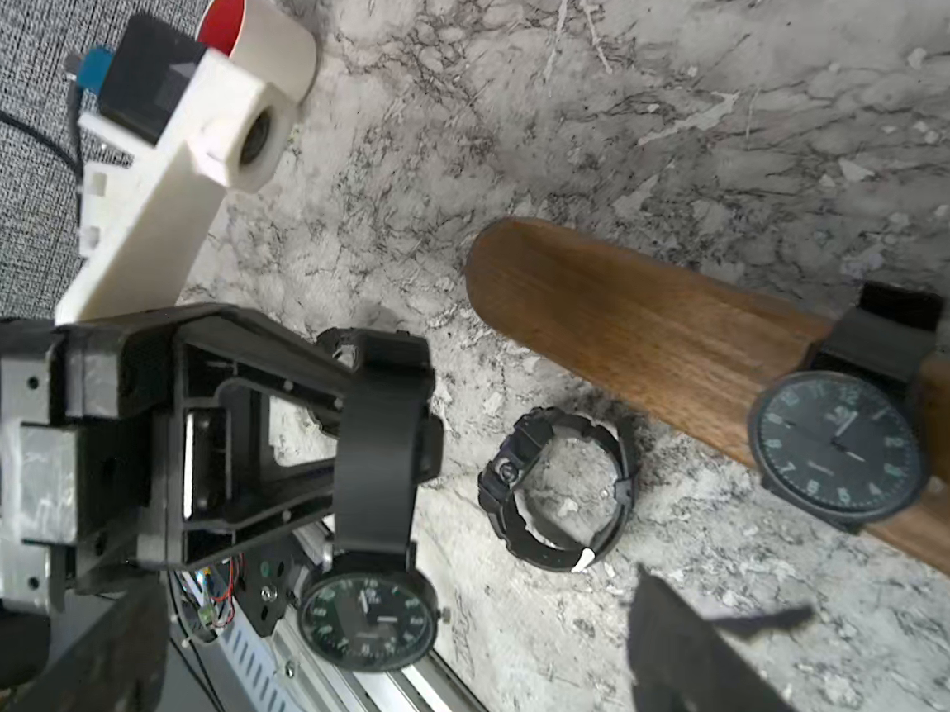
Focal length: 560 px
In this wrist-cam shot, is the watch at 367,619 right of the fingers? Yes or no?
No
